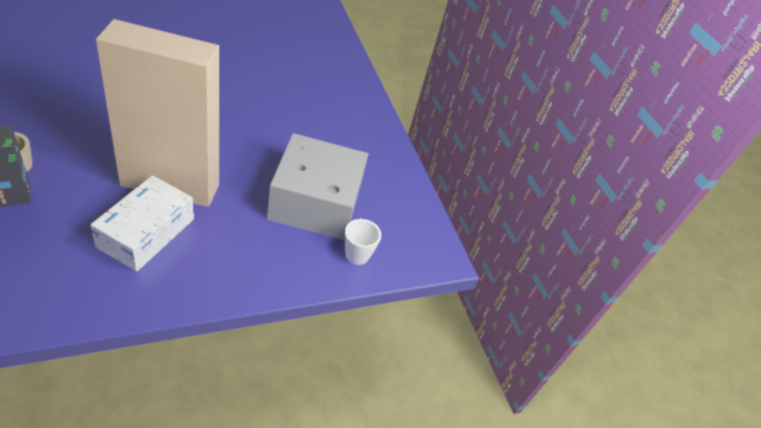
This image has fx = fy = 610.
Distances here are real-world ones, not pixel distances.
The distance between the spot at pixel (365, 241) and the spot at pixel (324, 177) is 11cm.
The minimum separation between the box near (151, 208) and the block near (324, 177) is 10cm.
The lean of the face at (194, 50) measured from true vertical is 90°.
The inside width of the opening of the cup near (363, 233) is 5cm.
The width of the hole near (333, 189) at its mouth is 2cm.
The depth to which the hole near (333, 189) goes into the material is 1cm.
